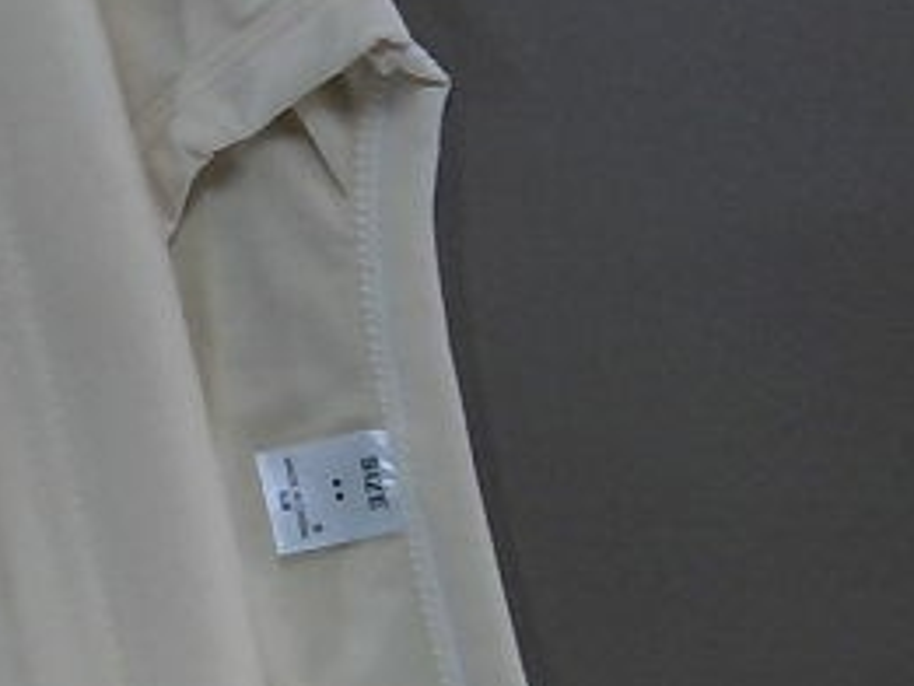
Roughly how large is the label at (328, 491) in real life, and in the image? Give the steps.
Real size: about 2.6 cm
Edge pixels: (268, 504), (398, 478)
Size in pixels = sqrt((398 - 268)^2 + (504 - 478)^2) = 133 px
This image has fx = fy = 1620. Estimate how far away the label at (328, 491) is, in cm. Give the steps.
Distance from the camera = focal length * real size / size in pixels = 1620 * 2.6 / 133 = 31.7 cm
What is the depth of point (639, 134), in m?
0.298
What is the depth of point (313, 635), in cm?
31.5
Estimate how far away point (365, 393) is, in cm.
31.1
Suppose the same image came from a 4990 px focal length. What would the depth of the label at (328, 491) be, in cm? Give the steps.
Distance from the camera = focal length * real size / size in pixels = 4990 * 2.6 / 133 = 97.5 cm
